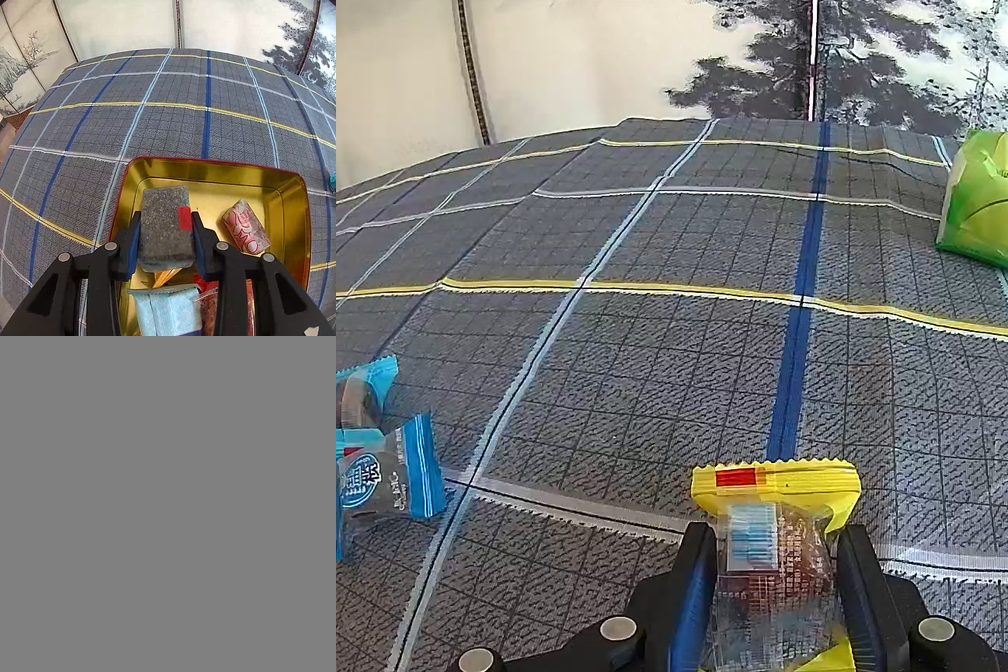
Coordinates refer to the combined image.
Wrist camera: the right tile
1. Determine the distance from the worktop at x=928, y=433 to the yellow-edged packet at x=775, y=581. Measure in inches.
3.2 in.
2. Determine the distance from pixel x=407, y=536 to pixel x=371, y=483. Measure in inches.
0.9 in.
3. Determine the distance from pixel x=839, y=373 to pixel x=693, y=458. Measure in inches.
2.4 in.
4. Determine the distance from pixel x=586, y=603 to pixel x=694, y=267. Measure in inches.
6.2 in.
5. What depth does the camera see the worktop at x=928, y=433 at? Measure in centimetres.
13.7 cm.
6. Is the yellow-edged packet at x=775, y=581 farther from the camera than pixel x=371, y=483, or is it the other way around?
Pixel x=371, y=483.
